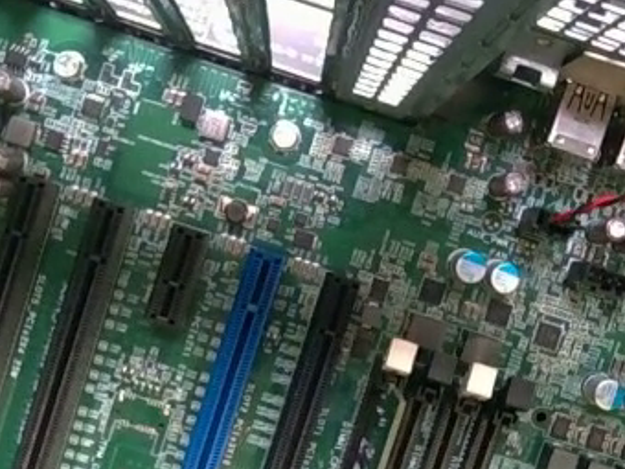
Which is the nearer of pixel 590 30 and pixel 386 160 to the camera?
pixel 590 30

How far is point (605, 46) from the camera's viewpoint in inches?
6.06

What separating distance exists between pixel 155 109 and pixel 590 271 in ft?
0.397

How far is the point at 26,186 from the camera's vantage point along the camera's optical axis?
0.589 feet

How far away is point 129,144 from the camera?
191 mm

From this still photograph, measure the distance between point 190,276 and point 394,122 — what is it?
2.64 inches

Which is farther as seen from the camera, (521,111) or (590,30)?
(521,111)

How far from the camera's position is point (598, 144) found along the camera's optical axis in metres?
0.177

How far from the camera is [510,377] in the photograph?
0.178 m

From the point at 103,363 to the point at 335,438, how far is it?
65 mm

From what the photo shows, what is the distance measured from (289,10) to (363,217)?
0.071 meters

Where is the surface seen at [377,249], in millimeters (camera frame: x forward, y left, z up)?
(193, -17, -4)

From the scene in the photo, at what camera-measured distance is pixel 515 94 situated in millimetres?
189

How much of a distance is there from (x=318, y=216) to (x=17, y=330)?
0.278 ft

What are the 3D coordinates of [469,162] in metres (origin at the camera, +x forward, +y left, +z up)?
(0.194, -0.042, 0.019)

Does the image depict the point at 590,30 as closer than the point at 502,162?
Yes

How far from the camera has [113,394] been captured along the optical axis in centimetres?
19.1

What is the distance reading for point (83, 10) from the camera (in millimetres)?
188

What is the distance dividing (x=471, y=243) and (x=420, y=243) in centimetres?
1.4

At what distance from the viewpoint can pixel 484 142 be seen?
0.194 m

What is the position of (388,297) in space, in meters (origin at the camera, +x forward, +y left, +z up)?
(0.193, -0.020, -0.017)
